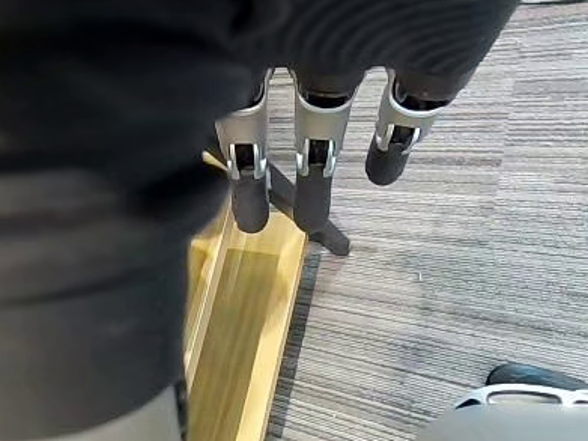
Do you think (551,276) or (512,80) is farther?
(512,80)

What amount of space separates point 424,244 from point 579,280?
0.171 metres

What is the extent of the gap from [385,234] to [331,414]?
0.245 metres

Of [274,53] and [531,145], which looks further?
[531,145]

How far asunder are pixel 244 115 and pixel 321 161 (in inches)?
1.68

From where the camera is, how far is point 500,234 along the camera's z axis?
0.548 metres

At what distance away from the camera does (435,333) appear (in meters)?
0.547

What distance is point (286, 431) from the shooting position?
1.926 ft

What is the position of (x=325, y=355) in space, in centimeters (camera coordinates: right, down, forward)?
(4.2, 18.1, 59.5)

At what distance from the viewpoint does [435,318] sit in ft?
1.811

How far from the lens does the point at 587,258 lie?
504mm

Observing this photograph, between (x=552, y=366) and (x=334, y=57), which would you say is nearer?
(x=334, y=57)

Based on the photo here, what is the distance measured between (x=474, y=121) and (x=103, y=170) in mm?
623

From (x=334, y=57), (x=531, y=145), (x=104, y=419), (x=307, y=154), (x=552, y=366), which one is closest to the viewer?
(x=104, y=419)

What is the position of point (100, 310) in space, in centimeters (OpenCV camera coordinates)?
(-2.2, 1.0, 5.0)

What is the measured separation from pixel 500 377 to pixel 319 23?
0.533 m

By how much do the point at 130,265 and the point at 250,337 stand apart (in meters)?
0.512

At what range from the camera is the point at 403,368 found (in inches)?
21.65

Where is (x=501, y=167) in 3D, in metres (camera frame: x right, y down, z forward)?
(0.258, -0.065, 0.570)

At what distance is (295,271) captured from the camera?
0.552 m

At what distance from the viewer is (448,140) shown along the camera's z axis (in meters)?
0.608

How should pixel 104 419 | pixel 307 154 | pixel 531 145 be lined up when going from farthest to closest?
pixel 531 145, pixel 307 154, pixel 104 419

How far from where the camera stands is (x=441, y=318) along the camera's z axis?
549mm
